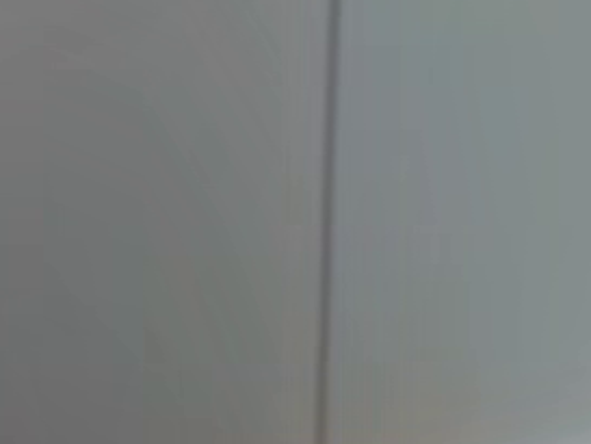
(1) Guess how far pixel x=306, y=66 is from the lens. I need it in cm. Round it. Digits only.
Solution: 52
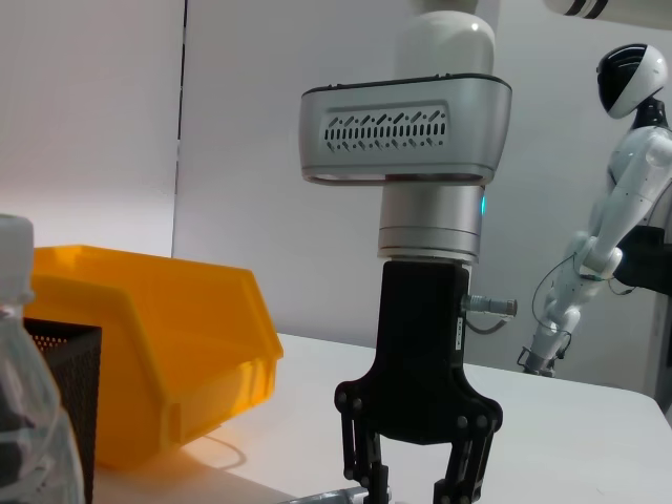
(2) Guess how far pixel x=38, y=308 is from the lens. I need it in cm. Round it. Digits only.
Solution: 41
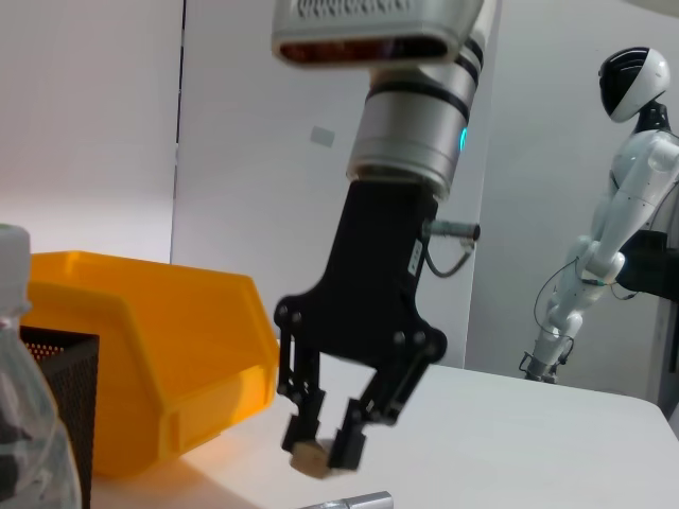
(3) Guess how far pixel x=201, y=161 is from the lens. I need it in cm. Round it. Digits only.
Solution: 84
